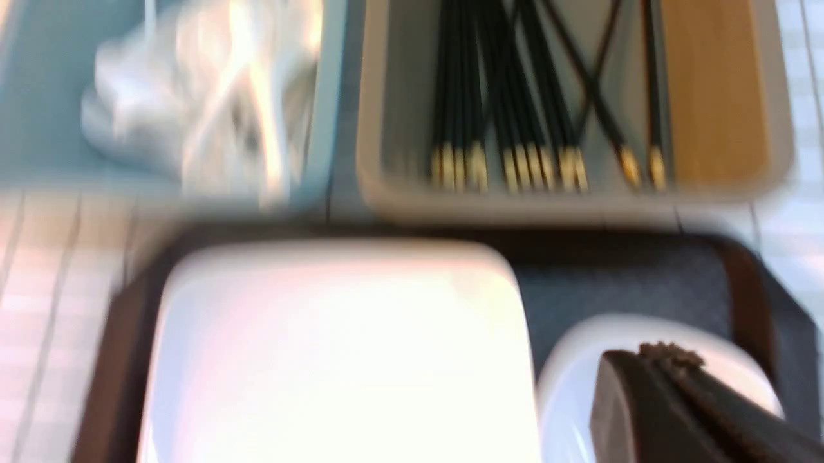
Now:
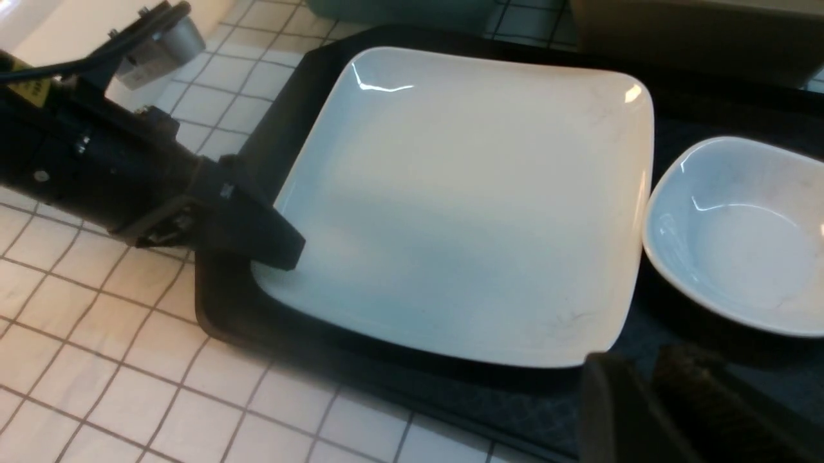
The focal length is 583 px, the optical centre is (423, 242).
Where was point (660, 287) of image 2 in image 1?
out of view
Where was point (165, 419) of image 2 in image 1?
out of view
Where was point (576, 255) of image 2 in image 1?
out of view
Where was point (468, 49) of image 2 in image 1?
[304, 229]
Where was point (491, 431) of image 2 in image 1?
out of view
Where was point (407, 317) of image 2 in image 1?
out of view
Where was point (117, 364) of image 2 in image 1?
out of view
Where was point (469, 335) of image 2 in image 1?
out of view
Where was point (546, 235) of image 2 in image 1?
out of view
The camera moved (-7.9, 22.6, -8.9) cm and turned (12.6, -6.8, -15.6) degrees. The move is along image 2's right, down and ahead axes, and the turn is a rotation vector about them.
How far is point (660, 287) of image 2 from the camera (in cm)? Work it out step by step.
In image 1: out of view, so can't triangulate
Estimated depth ≈ 36.9 cm
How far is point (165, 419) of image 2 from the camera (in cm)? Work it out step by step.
In image 1: out of view, so can't triangulate
Estimated depth ≈ 36.3 cm
